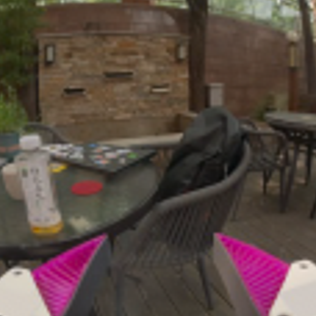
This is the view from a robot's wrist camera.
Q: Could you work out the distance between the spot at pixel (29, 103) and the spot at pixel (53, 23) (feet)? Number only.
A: 4.5
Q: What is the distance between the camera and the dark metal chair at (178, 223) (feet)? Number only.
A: 2.3
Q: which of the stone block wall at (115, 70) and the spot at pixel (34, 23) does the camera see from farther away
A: stone block wall at (115, 70)
